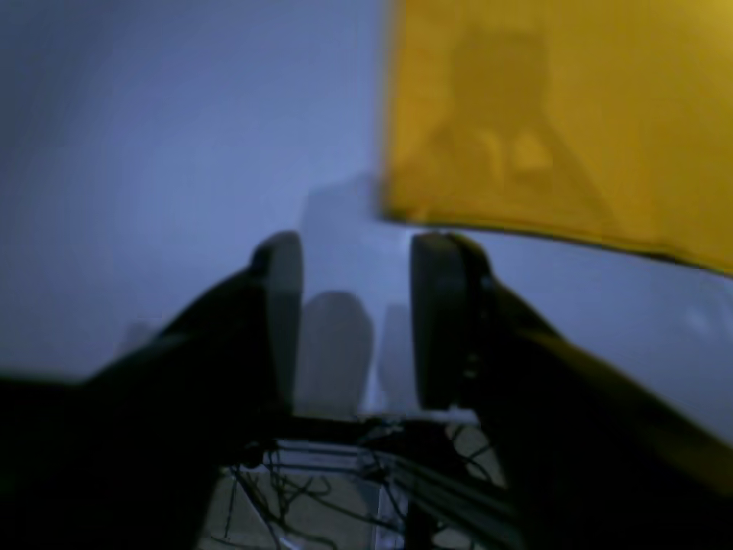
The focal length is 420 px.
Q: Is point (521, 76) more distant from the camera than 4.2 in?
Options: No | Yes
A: Yes
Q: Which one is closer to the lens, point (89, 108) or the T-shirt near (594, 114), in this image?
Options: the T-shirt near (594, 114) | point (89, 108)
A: point (89, 108)
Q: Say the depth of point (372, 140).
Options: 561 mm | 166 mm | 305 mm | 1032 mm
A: 166 mm
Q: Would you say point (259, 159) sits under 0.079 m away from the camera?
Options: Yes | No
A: No
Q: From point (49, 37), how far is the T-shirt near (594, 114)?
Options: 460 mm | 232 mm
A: 232 mm
